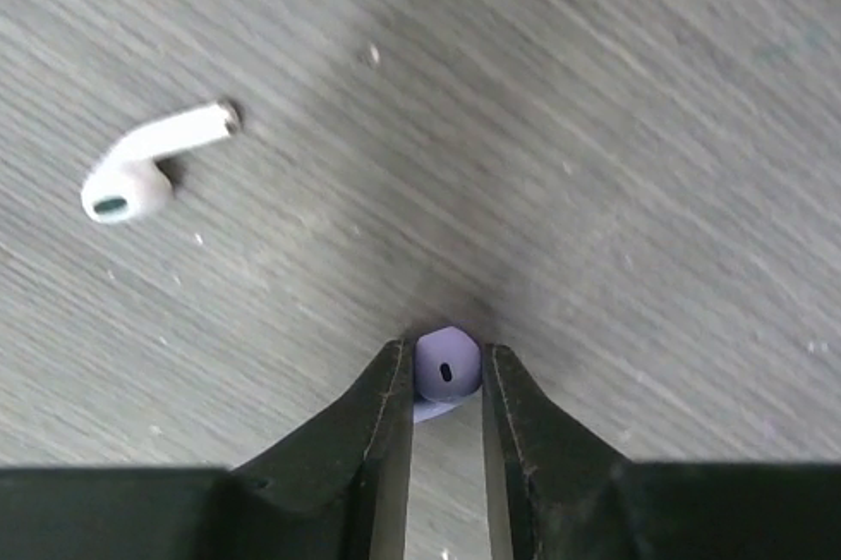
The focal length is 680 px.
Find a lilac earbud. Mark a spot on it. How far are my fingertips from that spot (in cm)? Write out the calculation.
Where the fingertips would meet: pixel (447, 356), depth ≈ 14.9 cm
Lilac earbud: pixel (445, 354), depth ≈ 14.0 cm
Ahead = object depth - fingertip depth = 14.0 - 14.9 = -0.9 cm
Right of the fingertips ≈ 0.0 cm
Down from the fingertips ≈ -0.1 cm
Straight-line distance = sqrt(ahead^2 + right^2 + down^2) = sqrt((-0.9)^2 + 0.0^2 + (-0.1)^2) = 0.9 cm
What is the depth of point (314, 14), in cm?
12.6
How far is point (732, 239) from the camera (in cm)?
14.4
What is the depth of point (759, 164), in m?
0.138
